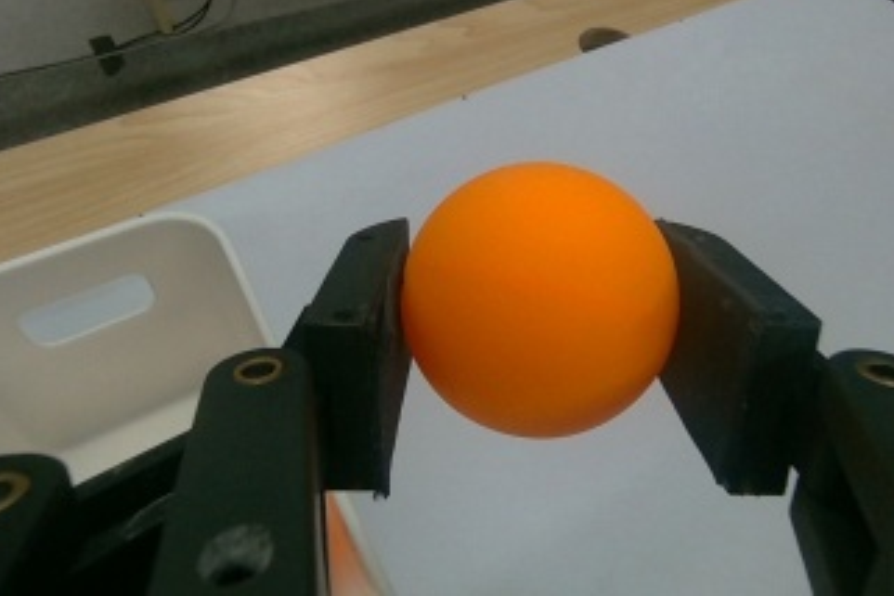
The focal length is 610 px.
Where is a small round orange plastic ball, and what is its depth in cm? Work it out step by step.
Location: (538, 277)
Opposite edges: (443, 202), (636, 395)
Span in pixels = sqrt((636 - 443)**2 + (395 - 202)**2) = 273 px
Physical span ~ 4.0 cm
Distance from the camera = focal length * physical span / span in pixels = 610 * 4.0 / 273 = 8.9 cm
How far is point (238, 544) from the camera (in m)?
0.049
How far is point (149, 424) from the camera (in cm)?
25.3
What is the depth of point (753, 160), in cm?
38.2
